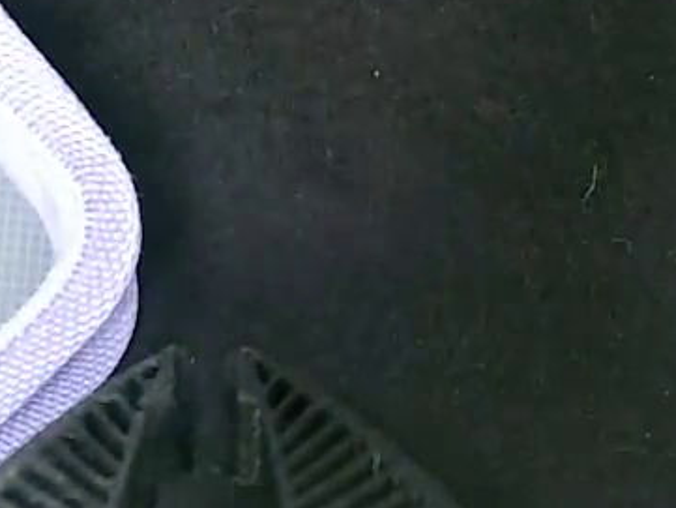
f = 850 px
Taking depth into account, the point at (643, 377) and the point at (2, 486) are 6 inches apart.
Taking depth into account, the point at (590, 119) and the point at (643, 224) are 1 inch apart.
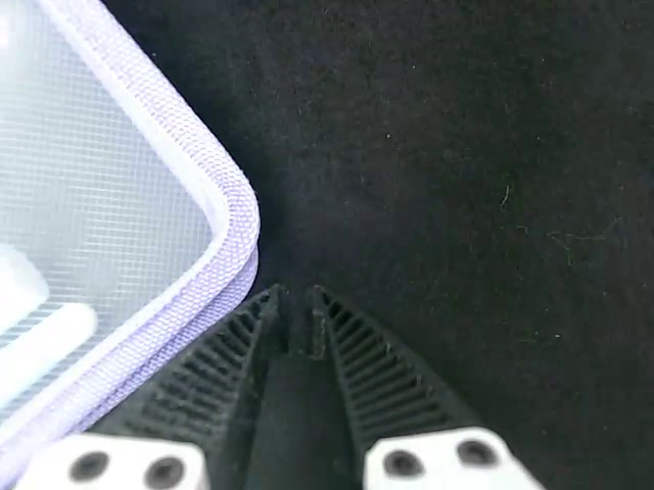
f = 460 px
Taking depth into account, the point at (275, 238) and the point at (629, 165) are 6 inches apart.
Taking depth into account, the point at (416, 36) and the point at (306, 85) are 2 inches apart.
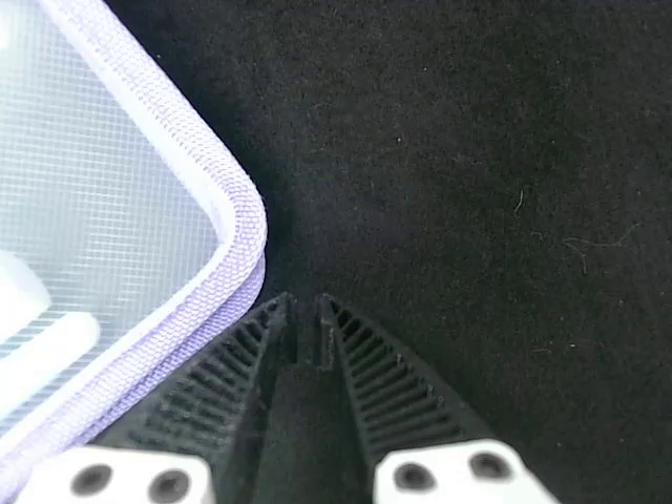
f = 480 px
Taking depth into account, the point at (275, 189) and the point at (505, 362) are 4 inches apart.
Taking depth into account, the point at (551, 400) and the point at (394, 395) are 5 inches apart.
